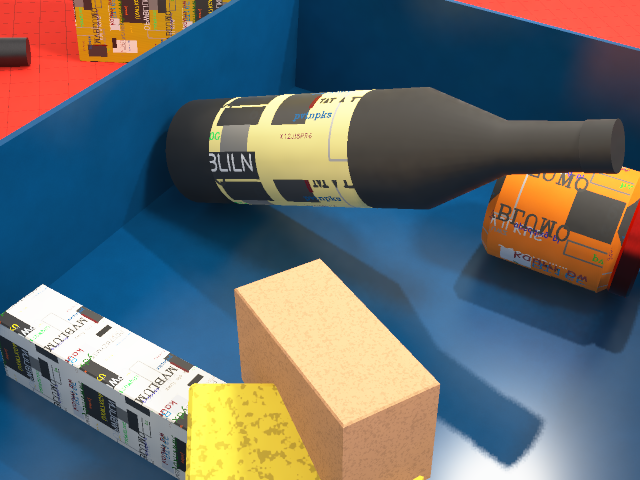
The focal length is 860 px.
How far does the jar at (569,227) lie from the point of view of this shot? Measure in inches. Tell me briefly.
21.5 inches or so.
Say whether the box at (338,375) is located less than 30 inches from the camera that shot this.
Yes
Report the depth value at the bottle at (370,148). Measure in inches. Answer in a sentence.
The depth is 20.1 inches.
